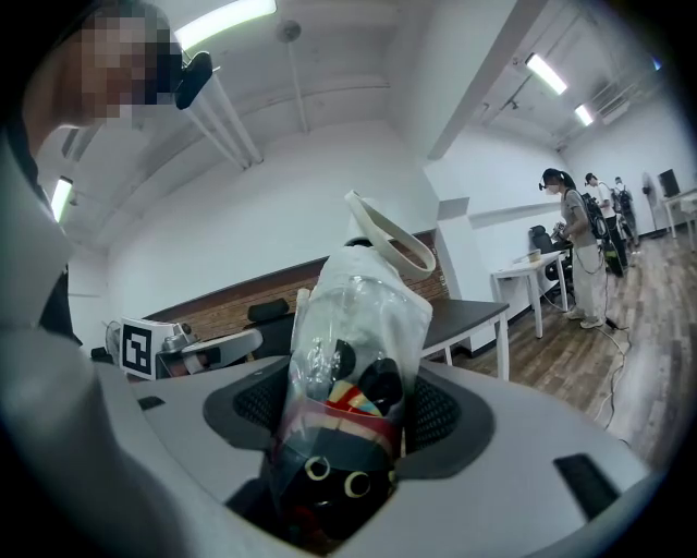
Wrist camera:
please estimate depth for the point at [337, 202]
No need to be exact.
1.57 metres
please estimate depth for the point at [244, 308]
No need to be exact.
1.59 metres
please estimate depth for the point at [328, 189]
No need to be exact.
1.59 metres
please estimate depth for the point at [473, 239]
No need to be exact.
1.50 metres
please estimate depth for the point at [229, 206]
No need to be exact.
1.54 metres
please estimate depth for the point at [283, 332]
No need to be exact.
1.35 metres
